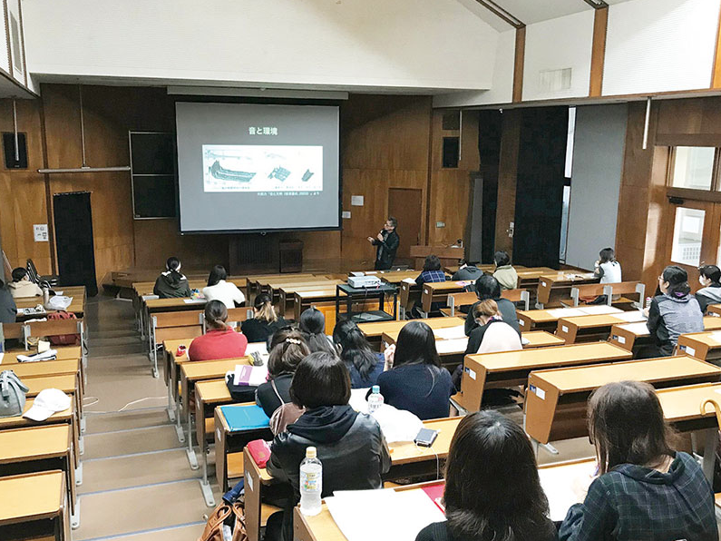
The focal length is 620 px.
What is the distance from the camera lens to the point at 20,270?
7.52 metres

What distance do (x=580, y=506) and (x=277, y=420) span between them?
143 centimetres

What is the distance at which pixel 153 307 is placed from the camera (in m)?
6.85

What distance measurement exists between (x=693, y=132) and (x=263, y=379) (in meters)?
6.63

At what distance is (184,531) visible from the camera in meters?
3.66

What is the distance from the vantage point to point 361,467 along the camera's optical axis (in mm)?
2581

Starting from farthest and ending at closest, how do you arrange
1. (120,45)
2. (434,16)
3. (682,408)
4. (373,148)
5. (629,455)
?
(373,148)
(434,16)
(120,45)
(682,408)
(629,455)

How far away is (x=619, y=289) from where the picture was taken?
7.65 m

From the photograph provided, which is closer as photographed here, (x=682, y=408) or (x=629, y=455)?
(x=629, y=455)

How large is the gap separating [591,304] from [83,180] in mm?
7979

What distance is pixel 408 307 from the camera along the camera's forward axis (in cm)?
824

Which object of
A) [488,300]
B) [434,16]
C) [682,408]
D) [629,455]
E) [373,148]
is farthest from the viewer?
[373,148]

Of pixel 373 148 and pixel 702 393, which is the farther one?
pixel 373 148

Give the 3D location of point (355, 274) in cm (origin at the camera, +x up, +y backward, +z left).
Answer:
(-5, -835, 6)

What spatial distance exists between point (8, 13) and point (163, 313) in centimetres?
350

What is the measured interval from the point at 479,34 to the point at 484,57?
35cm

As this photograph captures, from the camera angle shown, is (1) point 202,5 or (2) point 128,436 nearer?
(2) point 128,436

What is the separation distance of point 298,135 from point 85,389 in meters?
5.76

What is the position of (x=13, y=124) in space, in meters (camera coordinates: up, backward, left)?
(2.22, -9.41, 5.30)

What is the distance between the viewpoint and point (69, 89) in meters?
9.80

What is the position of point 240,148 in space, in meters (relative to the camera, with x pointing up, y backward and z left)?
(2.01, -10.20, 1.97)

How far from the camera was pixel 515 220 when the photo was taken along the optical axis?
37.0 feet

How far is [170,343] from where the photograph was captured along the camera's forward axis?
5.52 m
